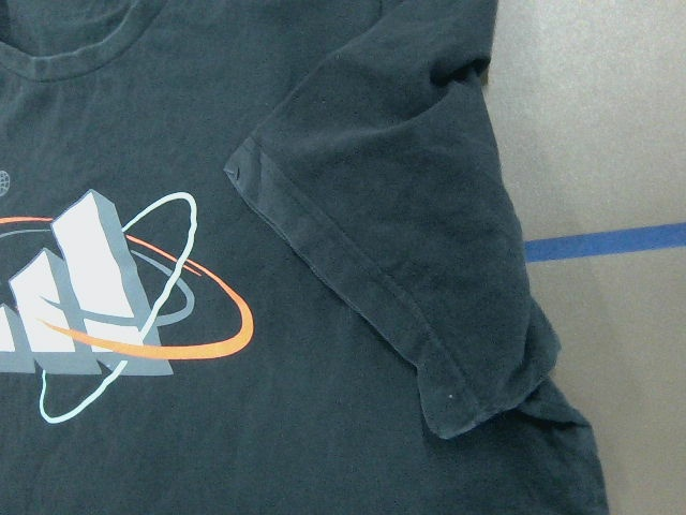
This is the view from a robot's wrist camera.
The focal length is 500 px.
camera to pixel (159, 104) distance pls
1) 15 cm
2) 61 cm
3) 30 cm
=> 3
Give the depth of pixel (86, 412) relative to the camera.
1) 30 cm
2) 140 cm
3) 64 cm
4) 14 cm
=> 1
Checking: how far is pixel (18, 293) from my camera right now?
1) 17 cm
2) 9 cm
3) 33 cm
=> 3
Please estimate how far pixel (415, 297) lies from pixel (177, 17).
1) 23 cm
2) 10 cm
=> 1
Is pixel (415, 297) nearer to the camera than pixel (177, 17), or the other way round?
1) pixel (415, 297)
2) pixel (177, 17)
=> 1
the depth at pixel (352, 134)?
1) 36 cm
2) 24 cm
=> 2
